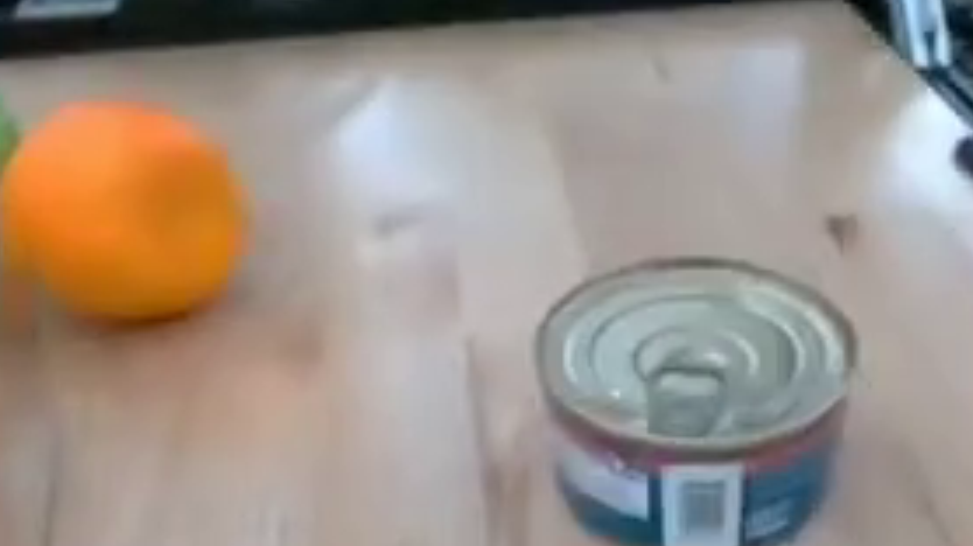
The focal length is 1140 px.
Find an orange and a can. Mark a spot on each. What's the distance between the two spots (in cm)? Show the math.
Orange: at (124, 218), depth: about 35.7 cm
Can: at (694, 351), depth: about 30.5 cm
Difference across the image: about 18.3 cm
Depth difference = 35.7 - 30.5 = 5.2 cm
Distance = sqrt(difference across the image^2 + depth difference^2) = sqrt(18.3^2 + 5.2^2) = 19.0 cm
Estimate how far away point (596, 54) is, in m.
0.587
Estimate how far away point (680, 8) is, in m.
0.639
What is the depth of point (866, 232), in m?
0.439
